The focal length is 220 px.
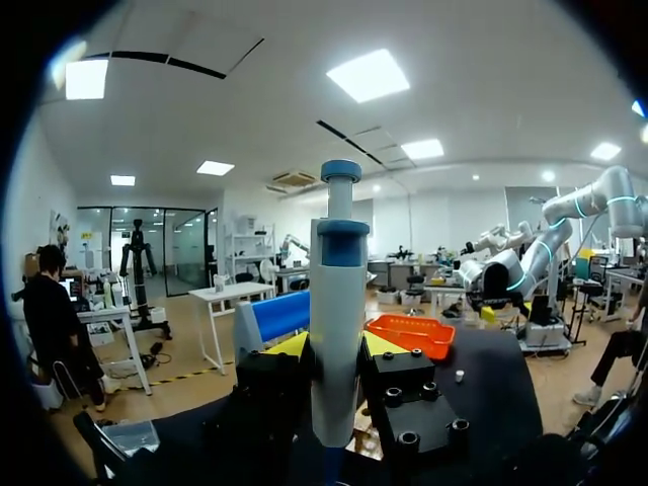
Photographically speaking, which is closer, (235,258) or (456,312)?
(456,312)

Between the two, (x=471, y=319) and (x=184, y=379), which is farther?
(x=471, y=319)

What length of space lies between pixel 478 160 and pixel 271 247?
494.1cm

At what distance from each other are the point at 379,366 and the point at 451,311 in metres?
2.867

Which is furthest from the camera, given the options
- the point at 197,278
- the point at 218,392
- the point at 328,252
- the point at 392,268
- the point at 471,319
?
the point at 197,278

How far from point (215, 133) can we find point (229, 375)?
9.176ft

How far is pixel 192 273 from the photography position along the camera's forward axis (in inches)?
192.11

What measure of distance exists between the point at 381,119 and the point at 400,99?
1.480 feet

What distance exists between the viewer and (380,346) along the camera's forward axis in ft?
0.268

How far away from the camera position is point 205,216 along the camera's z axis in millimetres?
5233

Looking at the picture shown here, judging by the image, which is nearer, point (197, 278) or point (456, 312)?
point (456, 312)

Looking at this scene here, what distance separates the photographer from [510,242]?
1359 millimetres

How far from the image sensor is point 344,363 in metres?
0.078

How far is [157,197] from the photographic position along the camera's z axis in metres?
3.998

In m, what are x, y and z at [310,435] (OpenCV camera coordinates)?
(-0.045, 0.350, 0.300)

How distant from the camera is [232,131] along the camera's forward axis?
2.198 metres

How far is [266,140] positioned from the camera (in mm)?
2580

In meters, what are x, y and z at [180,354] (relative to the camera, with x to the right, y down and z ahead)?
(-1.692, 1.122, 1.734)

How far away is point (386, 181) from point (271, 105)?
122.25 inches

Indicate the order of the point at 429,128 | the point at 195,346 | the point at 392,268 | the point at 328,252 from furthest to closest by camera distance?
1. the point at 392,268
2. the point at 429,128
3. the point at 195,346
4. the point at 328,252

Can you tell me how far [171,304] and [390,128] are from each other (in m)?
5.243

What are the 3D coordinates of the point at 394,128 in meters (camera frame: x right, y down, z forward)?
(0.782, -1.619, 2.355)

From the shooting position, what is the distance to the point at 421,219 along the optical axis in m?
5.092
